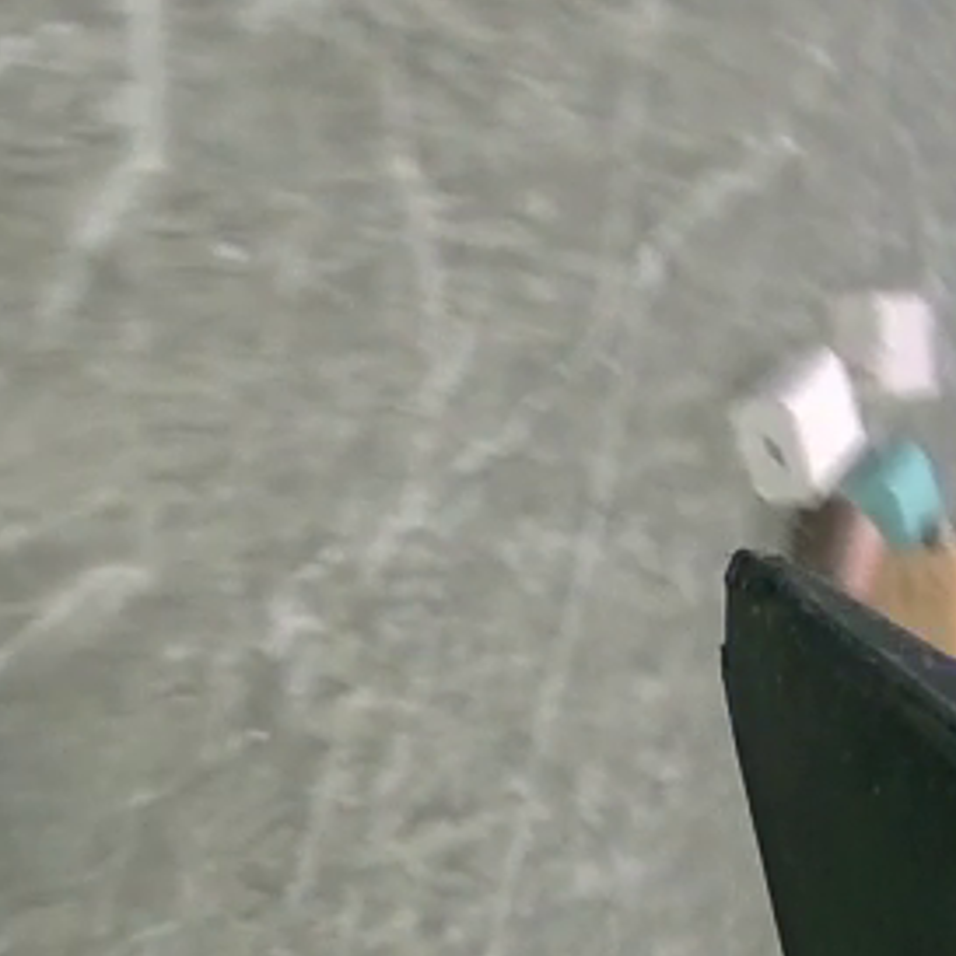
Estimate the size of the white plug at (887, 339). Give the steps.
Physical span ~ 5.4 cm
Endpoints: (887, 292), (887, 393)
Span in pixels = 393 - 292 = 101 px
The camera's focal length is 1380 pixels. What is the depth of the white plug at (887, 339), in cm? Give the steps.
Distance from the camera = focal length * physical span / span in pixels = 1380 * 5.4 / 101 = 73.8 cm
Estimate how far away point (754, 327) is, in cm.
66.8
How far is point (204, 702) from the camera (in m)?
0.433
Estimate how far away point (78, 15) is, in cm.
41.3
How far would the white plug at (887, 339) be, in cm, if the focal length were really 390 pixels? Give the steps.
Distance from the camera = focal length * physical span / span in pixels = 390 * 5.4 / 101 = 20.9 cm
